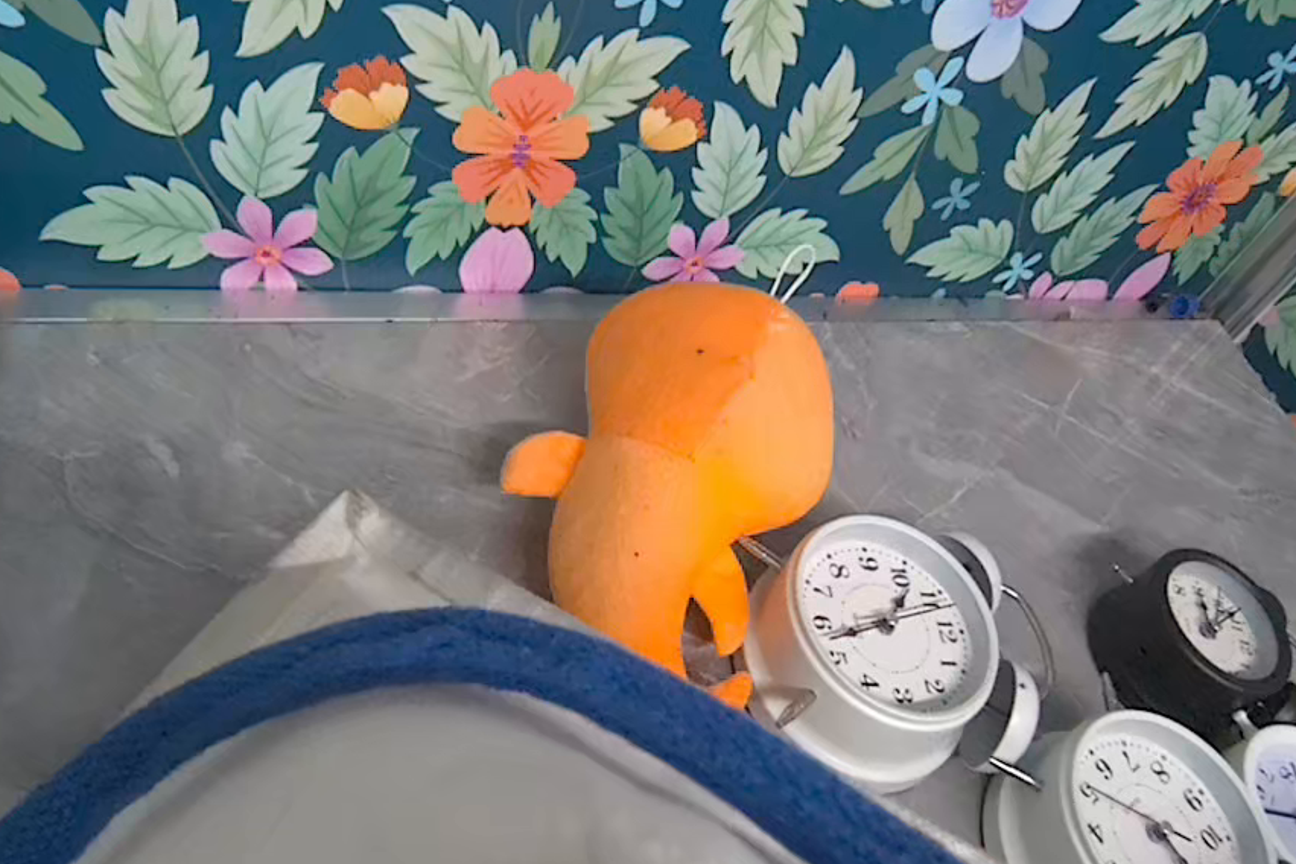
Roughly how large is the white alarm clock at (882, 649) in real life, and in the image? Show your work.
Real size ≈ 11.7 cm
Opposite edges: (848, 517), (917, 780)
Size in the image = √((917 - 848)² + (780 - 517)²) = 272 px
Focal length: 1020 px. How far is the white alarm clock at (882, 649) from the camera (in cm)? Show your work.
Distance from the camera = focal length · real size / size in the image = 1020 · 11.7 / 272 = 43.9 cm
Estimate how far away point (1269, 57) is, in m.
0.61
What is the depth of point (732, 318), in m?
0.46
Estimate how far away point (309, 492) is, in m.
0.46
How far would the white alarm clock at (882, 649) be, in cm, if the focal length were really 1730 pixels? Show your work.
Distance from the camera = focal length · real size / size in the image = 1730 · 11.7 / 272 = 74.4 cm
